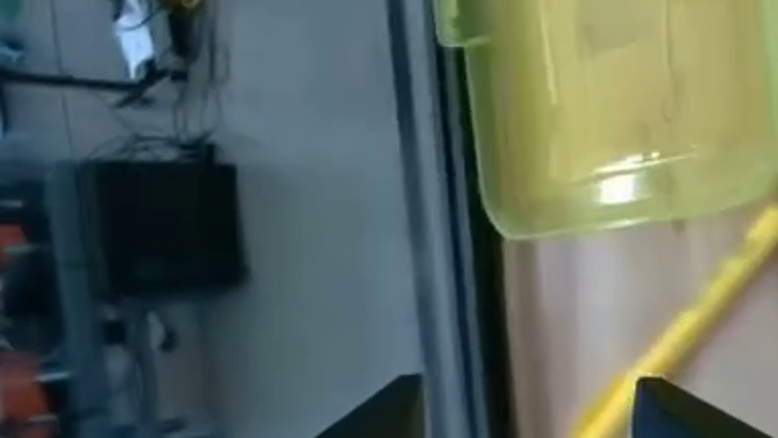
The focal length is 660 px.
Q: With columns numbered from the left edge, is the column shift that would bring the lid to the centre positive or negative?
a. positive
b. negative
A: b.
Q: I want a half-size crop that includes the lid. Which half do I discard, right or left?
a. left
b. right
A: a.
